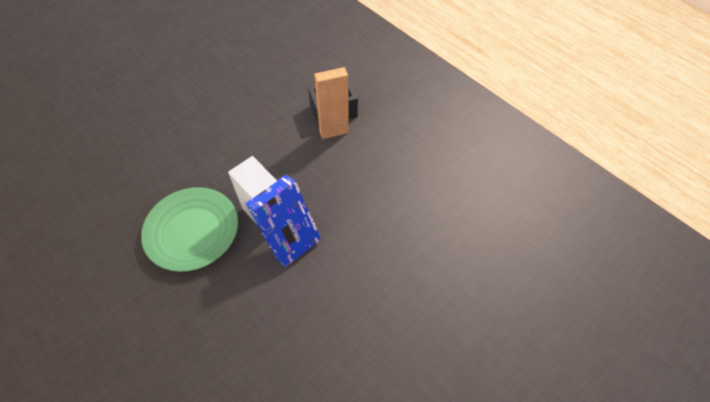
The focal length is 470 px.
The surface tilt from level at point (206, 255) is 25 deg.
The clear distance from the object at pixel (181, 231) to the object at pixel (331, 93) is 0.215 meters.
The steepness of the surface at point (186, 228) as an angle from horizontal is 0 deg.
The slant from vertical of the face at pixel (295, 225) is 23 deg.
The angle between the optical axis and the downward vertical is 32 deg.
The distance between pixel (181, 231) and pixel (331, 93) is 0.347 meters.
